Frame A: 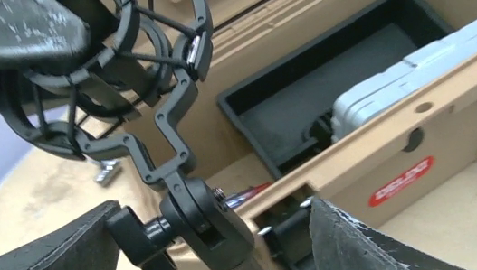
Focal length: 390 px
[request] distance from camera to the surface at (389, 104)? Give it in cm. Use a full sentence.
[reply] Relative to the camera, the surface at (389, 104) sits at a depth of 33.8 centimetres.
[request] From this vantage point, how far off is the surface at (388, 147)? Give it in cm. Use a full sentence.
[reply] The camera's distance to the surface at (388, 147) comes out to 29.1 centimetres.
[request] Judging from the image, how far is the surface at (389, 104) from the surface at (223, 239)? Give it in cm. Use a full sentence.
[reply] The segment joining the surface at (389, 104) and the surface at (223, 239) has a length of 24.7 centimetres.
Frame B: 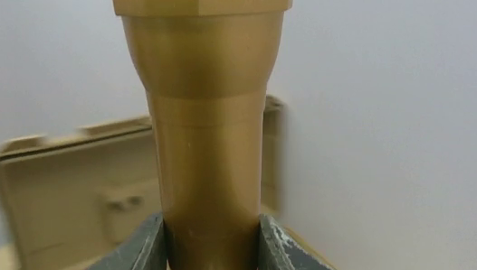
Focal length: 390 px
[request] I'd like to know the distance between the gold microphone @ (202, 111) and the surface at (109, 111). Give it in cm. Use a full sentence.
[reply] The Euclidean distance from the gold microphone @ (202, 111) to the surface at (109, 111) measures 79.4 centimetres.
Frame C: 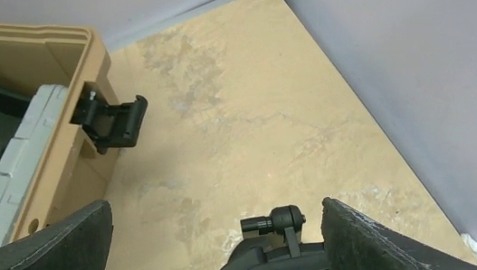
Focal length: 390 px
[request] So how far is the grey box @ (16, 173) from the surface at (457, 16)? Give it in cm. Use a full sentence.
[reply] Taking depth into account, the grey box @ (16, 173) and the surface at (457, 16) are 45.2 centimetres apart.
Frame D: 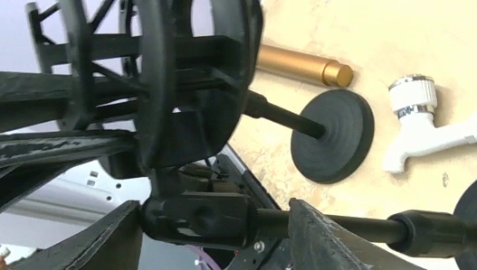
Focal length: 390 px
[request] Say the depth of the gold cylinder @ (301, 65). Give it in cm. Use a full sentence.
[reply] Looking through the camera, the gold cylinder @ (301, 65) is about 49.5 centimetres away.
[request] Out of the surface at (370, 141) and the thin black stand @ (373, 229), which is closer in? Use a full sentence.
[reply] Looking at the surface at (370, 141) and the thin black stand @ (373, 229), what sits nearer the lens is the thin black stand @ (373, 229).
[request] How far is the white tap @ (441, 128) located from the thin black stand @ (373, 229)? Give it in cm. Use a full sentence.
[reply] The distance from the white tap @ (441, 128) to the thin black stand @ (373, 229) is 19.8 centimetres.
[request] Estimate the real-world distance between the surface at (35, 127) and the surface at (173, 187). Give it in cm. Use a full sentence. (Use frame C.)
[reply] The surface at (35, 127) and the surface at (173, 187) sit about 19.1 centimetres from each other.
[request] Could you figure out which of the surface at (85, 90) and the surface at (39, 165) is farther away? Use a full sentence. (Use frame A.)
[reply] Between the surface at (85, 90) and the surface at (39, 165), the one lying at greater depth is the surface at (39, 165).
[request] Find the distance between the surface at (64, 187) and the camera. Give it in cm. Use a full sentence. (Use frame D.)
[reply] The surface at (64, 187) appears at a camera distance of 71.7 centimetres.
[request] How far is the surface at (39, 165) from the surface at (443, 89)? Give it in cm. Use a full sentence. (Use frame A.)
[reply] The Euclidean distance from the surface at (39, 165) to the surface at (443, 89) measures 67.4 centimetres.
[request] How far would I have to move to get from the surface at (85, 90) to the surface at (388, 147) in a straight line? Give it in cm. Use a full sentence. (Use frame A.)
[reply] Between the surface at (85, 90) and the surface at (388, 147), the distance is 21.9 centimetres.
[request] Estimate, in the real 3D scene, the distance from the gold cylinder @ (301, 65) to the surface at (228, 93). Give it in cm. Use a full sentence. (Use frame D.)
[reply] The surface at (228, 93) lies at a distance from the gold cylinder @ (301, 65) of about 39.7 centimetres.
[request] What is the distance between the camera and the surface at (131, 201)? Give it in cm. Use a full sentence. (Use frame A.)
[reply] The camera's distance to the surface at (131, 201) comes out to 57.1 centimetres.
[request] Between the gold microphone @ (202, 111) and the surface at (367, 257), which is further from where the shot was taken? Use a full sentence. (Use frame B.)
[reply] Given the surface at (367, 257) and the gold microphone @ (202, 111), the farther one from the lens is the surface at (367, 257).
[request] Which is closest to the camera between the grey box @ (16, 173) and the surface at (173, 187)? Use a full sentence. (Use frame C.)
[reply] In the depth comparison of the grey box @ (16, 173) and the surface at (173, 187), the closer one is the grey box @ (16, 173).
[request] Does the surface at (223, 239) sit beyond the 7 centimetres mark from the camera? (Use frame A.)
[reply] Yep.
